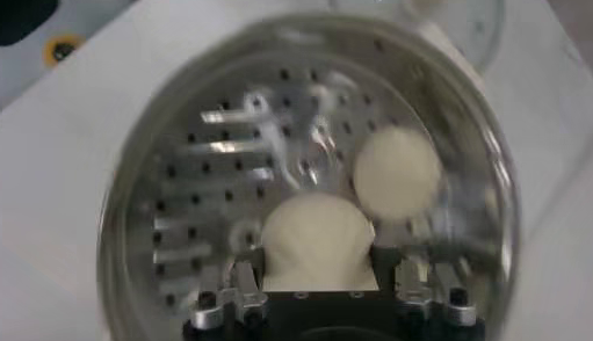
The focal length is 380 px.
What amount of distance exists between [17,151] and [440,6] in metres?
0.547

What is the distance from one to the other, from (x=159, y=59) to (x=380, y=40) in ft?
0.843

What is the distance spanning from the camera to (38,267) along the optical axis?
0.378 metres

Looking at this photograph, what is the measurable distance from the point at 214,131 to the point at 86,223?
8.07 inches

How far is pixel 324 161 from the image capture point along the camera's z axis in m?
0.317

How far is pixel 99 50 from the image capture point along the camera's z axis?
0.399 metres

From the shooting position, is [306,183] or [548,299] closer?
[306,183]

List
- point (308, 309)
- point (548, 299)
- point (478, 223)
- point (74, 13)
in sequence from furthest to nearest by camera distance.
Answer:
point (74, 13), point (548, 299), point (478, 223), point (308, 309)

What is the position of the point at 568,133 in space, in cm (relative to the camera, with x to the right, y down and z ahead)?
(44.7, -6.0, 61.7)

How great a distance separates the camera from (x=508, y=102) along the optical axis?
57.4 cm

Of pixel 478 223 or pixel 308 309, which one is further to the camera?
pixel 478 223

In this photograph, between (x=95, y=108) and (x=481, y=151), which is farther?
(x=95, y=108)

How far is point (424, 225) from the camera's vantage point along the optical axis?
344 mm

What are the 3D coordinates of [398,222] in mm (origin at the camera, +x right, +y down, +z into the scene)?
(90, 45, 334)

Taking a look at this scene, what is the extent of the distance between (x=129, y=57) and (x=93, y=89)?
5.1cm

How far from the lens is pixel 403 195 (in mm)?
304

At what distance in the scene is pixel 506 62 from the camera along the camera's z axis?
57.3cm

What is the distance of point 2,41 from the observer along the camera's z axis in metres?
0.786

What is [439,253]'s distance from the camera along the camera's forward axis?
35.0 cm

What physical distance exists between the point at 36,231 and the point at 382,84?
1.178ft

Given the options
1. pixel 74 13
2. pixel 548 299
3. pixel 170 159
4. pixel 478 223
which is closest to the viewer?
pixel 170 159

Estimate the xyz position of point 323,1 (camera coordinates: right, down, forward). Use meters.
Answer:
(0.034, -0.214, 0.482)

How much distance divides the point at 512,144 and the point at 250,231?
0.470m
